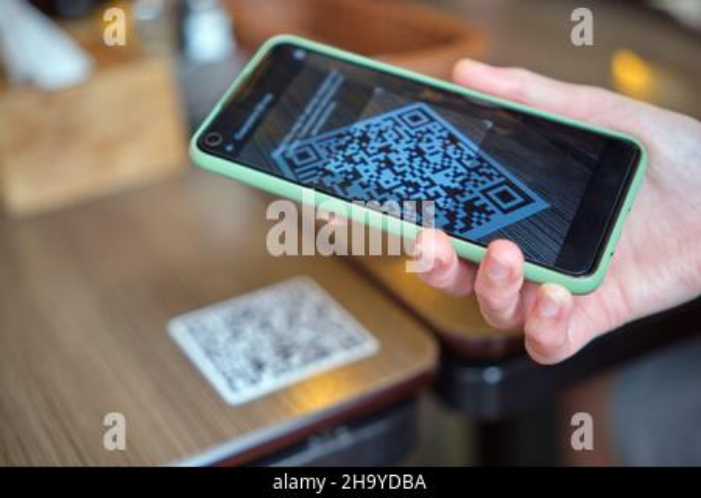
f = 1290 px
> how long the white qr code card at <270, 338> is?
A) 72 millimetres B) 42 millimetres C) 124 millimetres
A)
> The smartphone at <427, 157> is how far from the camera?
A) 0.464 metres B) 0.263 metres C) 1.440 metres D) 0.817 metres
A)
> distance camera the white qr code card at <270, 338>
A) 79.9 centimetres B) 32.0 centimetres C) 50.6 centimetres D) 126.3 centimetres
C)
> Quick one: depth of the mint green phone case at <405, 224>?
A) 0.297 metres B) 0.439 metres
B)
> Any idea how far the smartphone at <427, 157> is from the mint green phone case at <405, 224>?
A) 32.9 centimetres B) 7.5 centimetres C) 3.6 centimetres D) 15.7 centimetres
C)
